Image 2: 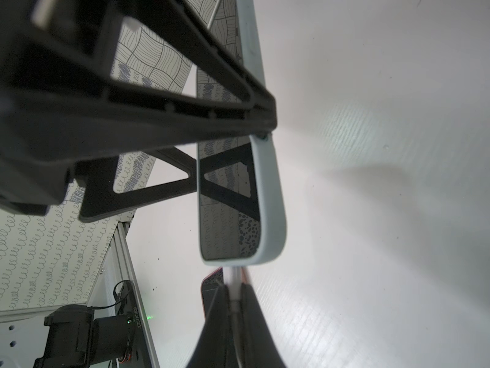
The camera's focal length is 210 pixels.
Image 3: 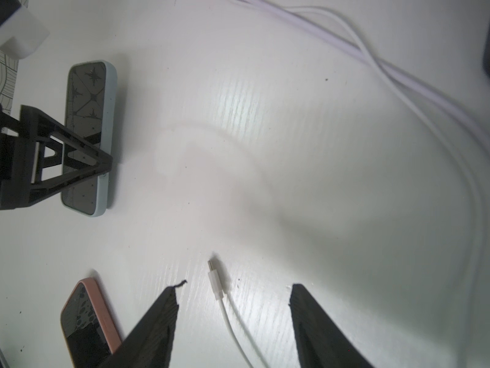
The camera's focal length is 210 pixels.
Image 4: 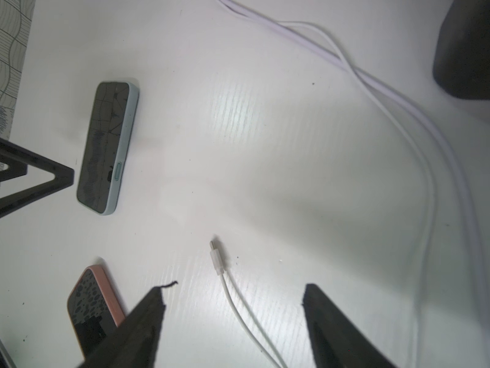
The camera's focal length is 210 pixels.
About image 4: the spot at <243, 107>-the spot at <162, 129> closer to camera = spot at <243, 107>
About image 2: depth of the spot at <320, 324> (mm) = 177
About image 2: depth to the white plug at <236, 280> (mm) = 91
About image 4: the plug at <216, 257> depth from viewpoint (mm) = 172
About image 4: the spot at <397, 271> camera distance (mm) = 130
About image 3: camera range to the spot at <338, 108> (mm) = 132
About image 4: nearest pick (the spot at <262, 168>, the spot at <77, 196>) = spot at <262, 168>
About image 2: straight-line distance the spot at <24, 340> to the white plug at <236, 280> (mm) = 392
